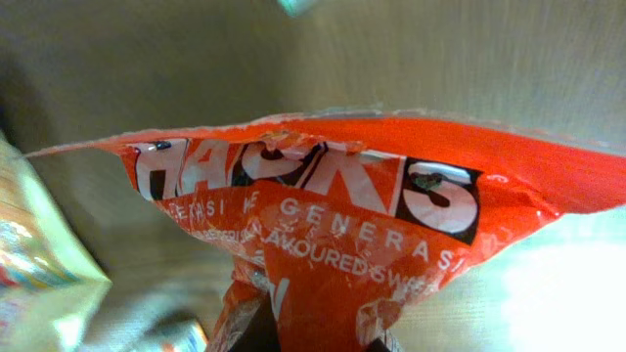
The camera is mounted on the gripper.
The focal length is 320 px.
[request] Checking: how far is the spot at [336, 299] from my camera right now? (Unit: centimetres) A rough figure will do. Leave out the unit.
[reply] 6
[request] Given 20 centimetres, is the spot at [280, 24] nearer the camera than that? Answer yes or no.
[reply] yes
[request] Work out how far the spot at [625, 149] is from the camera's viewpoint. (Unit: centimetres) A rough figure will do. Leave out the unit.
[reply] 14
[request] How do the spot at [163, 258] and the spot at [479, 85] compare, which is closer to the camera?
[reply] spot at [479, 85]
[request] Camera-to-spot at [136, 333] range? (Unit: centimetres) A rough figure will do. Leave out the unit.
[reply] 22
[request] distance from camera to the spot at [561, 296]? (Unit: centimetres) A rough figure will do. Leave out the unit.
[reply] 16
